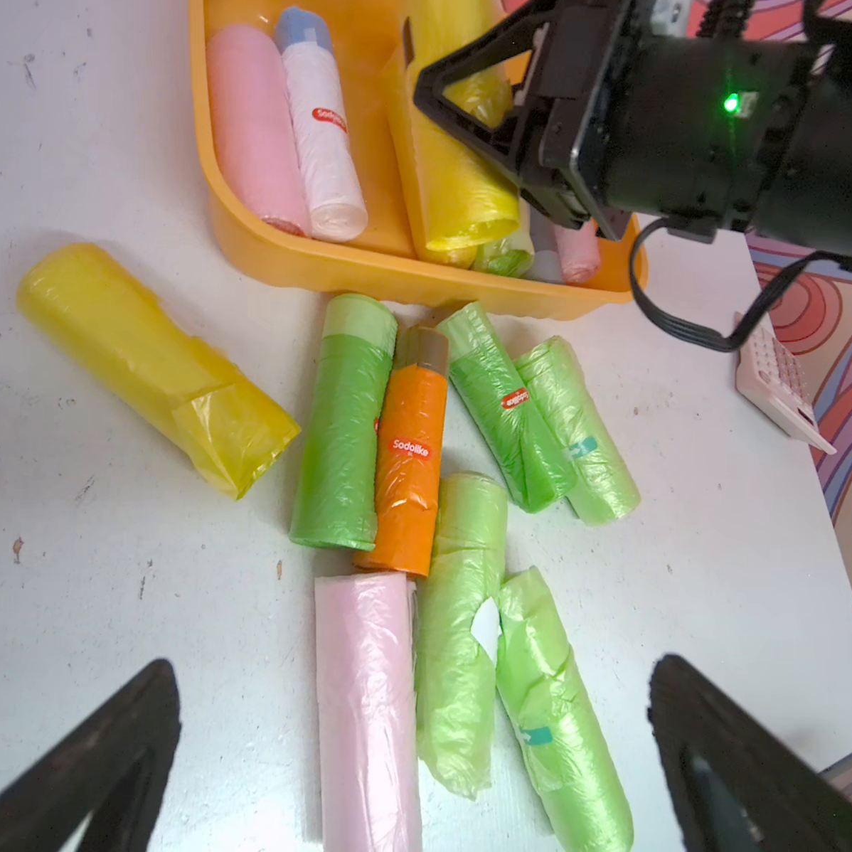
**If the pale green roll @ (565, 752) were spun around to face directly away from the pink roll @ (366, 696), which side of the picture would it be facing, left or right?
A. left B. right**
B

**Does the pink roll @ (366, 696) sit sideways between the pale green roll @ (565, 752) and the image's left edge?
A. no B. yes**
B

